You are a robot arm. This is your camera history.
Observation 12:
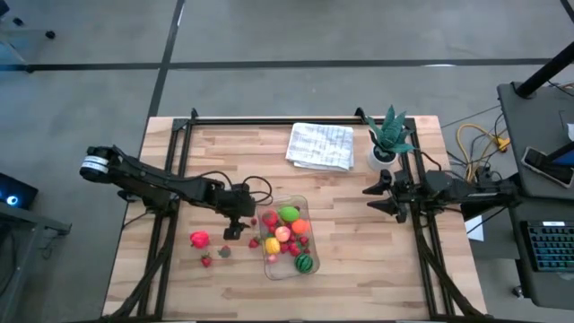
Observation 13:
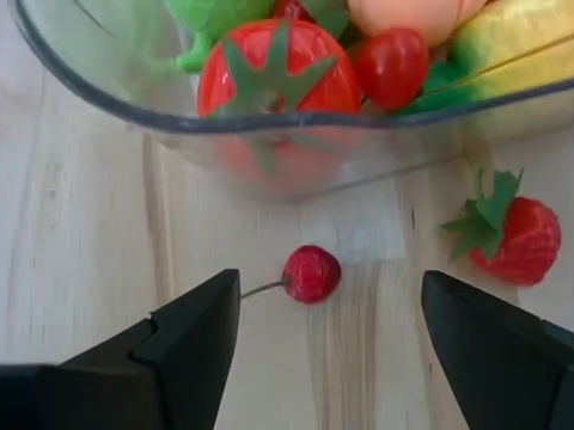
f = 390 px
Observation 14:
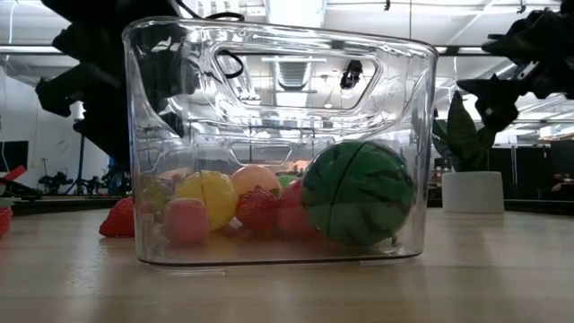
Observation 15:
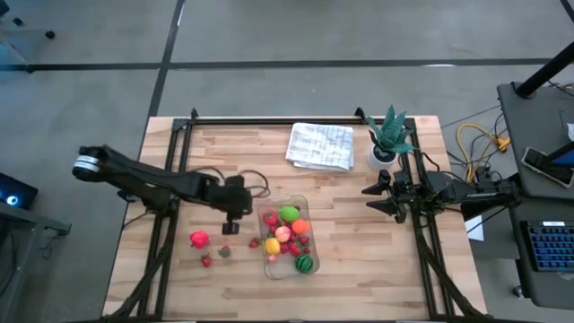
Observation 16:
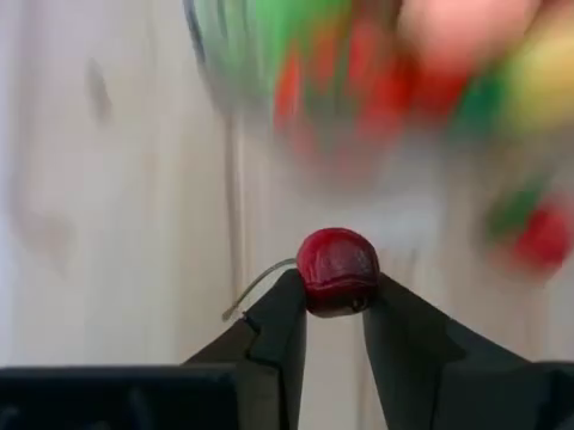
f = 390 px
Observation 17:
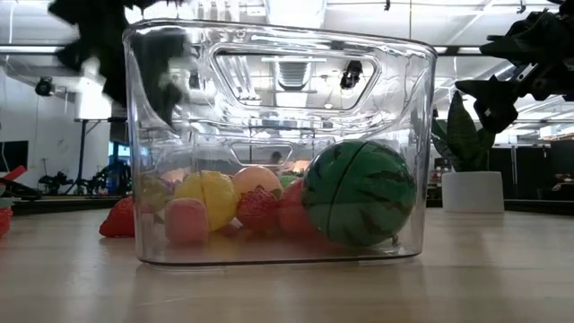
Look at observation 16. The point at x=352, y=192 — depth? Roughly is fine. 181 millimeters, roughly.
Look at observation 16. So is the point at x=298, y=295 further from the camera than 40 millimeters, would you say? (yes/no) yes
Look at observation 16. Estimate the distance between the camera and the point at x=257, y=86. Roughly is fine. Around 189 millimeters.
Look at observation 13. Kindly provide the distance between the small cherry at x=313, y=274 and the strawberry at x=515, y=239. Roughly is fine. 74 millimeters
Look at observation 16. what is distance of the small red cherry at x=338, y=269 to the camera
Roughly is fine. Somewhere near 93 millimeters.
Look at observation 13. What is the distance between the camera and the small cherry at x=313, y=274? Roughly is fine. Maybe 152 millimeters.
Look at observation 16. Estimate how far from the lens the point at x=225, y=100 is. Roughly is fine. The camera is 190 millimeters from the point at x=225, y=100.
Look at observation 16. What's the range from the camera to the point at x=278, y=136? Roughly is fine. Approximately 186 millimeters.
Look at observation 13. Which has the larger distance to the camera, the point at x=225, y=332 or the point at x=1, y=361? The point at x=1, y=361, it's more distant.
